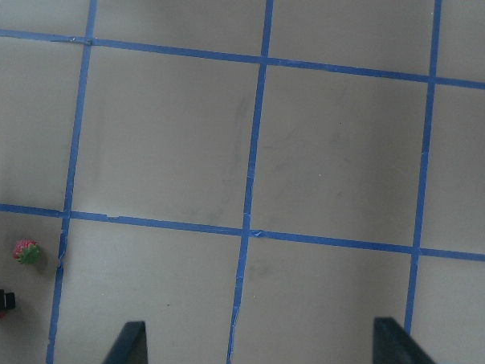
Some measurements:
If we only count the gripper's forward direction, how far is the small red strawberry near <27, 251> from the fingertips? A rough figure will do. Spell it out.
thirty-one centimetres
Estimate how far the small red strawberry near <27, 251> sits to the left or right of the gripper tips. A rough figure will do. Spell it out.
twenty-seven centimetres left
